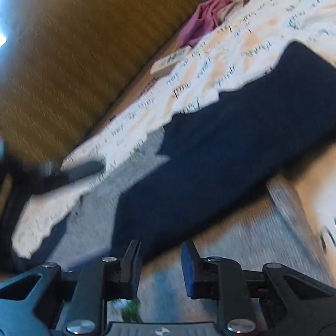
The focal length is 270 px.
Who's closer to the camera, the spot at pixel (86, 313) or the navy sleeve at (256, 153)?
the spot at pixel (86, 313)

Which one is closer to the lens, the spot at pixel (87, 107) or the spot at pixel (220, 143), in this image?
the spot at pixel (220, 143)

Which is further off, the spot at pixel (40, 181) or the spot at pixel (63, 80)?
the spot at pixel (63, 80)

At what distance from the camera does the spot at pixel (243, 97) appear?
23.5 cm

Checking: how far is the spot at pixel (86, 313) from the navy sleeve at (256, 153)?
14.2 cm

